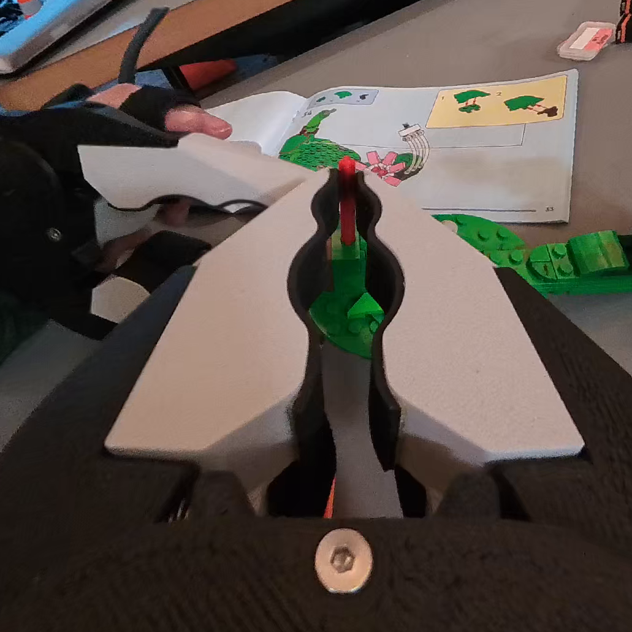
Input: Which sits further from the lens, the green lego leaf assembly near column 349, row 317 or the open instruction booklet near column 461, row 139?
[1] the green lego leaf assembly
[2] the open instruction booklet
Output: [2] the open instruction booklet
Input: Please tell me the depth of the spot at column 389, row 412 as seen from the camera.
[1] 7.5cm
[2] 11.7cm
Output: [1] 7.5cm
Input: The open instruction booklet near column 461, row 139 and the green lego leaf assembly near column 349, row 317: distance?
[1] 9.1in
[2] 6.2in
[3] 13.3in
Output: [2] 6.2in
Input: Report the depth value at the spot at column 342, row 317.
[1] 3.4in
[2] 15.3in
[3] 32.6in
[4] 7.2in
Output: [4] 7.2in
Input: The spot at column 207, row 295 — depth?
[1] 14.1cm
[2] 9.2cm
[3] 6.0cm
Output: [2] 9.2cm
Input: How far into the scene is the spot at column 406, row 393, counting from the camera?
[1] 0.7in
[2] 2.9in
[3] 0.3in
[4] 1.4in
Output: [2] 2.9in
